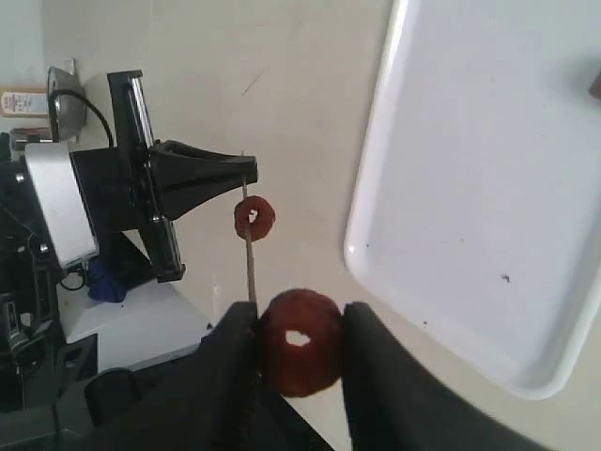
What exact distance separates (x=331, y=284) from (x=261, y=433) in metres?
0.244

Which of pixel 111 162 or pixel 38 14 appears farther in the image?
pixel 38 14

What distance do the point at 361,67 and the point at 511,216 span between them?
182 mm

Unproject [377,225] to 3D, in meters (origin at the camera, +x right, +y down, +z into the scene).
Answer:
(0.066, 0.015, 0.391)

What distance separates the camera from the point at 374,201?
0.391 meters

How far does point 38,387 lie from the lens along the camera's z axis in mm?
1507

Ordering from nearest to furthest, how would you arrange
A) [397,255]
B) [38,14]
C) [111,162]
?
[111,162]
[397,255]
[38,14]

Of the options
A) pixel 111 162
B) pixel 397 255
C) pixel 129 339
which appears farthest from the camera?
pixel 129 339

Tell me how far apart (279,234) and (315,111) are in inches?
5.77

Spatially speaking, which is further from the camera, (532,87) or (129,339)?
(129,339)

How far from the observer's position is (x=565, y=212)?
10.47 inches

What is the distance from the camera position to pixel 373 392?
0.083m

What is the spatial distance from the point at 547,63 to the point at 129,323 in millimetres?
1341

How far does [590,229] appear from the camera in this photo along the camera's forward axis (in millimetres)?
256

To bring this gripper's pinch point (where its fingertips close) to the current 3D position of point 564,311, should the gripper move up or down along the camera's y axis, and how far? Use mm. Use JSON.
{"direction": "down", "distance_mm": 28}

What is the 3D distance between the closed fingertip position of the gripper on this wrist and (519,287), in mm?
222

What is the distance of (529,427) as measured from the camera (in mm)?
295

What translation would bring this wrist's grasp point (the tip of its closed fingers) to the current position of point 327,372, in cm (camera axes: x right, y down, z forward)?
(0.7, 0.6, -1.5)

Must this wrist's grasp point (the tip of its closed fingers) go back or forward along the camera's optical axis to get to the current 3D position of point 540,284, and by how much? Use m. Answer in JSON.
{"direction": "forward", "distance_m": 0.162}

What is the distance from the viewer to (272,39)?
1.666 feet

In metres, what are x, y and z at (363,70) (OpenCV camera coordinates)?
(0.055, -0.116, 0.395)

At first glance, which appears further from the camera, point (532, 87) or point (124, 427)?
point (532, 87)

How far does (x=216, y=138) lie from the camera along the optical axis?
2.090 feet

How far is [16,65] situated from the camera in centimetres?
190.0

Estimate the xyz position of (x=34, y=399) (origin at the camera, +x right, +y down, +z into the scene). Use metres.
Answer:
(-0.903, 0.656, 1.595)

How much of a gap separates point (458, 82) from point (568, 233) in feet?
0.396

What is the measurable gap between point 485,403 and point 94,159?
1.030 ft
